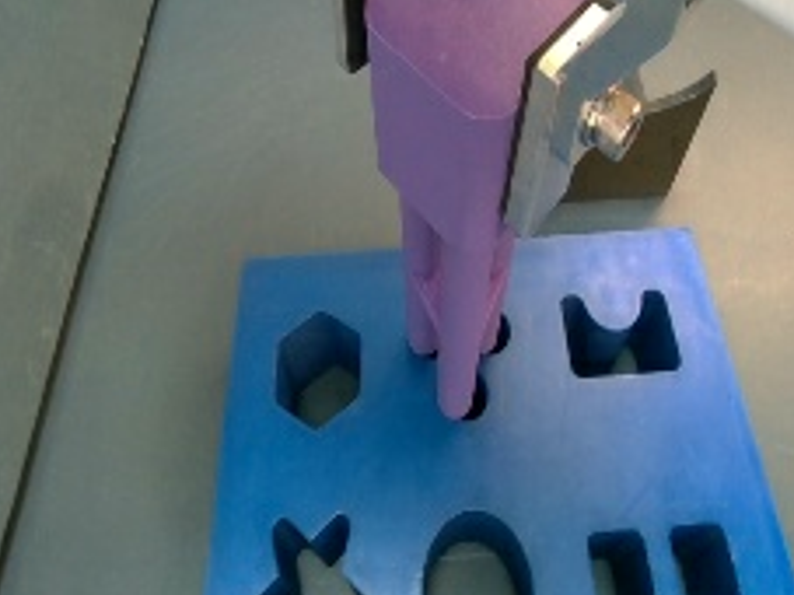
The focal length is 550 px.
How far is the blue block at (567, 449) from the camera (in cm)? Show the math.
Actual size ≈ 22.5 cm
Opposite edges: (225, 449), (753, 449)
Apparent size = 753 - 225 = 528 px
Distance = focal length × actual size / apparent size = 550 × 22.5 / 528 = 23.4 cm
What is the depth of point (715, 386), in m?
0.240
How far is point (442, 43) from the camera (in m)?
0.132
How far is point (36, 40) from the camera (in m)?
0.338
